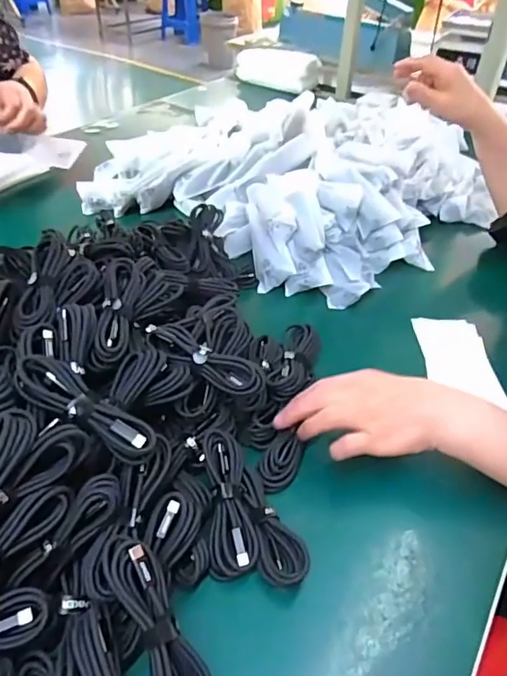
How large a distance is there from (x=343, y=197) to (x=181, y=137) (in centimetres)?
35.4

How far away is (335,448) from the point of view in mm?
425

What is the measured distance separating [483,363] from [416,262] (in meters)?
0.20

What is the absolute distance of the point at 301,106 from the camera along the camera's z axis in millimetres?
900

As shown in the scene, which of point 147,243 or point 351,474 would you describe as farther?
point 147,243

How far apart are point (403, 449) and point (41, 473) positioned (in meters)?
0.28

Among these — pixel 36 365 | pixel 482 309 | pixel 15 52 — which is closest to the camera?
pixel 36 365

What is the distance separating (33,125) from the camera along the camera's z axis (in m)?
0.80

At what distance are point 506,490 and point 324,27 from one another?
1.47 meters

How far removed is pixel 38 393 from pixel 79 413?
3.4 cm

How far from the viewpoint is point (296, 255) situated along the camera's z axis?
67.7 centimetres

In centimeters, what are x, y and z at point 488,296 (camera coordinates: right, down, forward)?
(35.9, -6.3, 78.7)

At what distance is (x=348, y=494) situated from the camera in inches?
18.15

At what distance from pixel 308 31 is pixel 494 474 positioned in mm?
1466

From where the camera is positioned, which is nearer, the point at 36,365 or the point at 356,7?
the point at 36,365

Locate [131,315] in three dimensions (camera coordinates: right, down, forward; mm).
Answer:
(-108, -20, 459)

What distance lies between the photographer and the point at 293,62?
131.7 cm

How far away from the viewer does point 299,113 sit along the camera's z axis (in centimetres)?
88.7

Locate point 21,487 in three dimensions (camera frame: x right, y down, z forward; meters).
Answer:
(-0.156, 0.101, 0.345)

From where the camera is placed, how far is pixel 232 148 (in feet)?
2.83

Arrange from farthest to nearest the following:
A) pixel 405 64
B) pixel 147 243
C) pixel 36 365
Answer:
pixel 405 64 > pixel 147 243 > pixel 36 365

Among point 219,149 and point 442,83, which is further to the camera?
point 219,149

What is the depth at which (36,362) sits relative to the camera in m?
0.38
